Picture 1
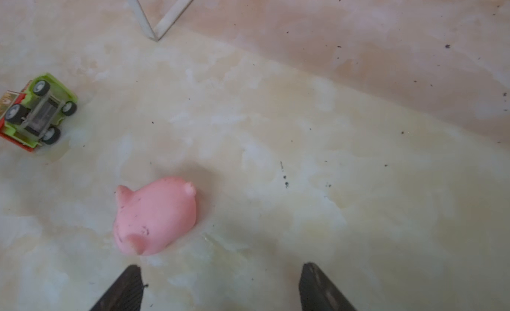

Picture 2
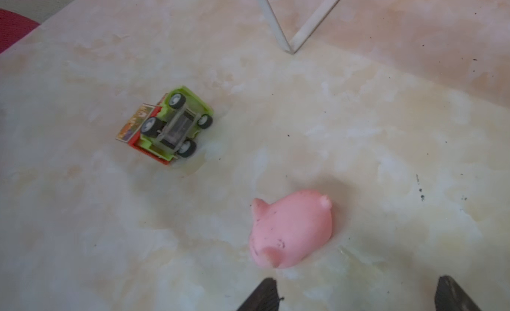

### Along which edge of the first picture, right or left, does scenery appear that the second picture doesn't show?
Right

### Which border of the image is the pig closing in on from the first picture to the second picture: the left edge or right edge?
Right edge

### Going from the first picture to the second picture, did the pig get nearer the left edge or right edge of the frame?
Right edge

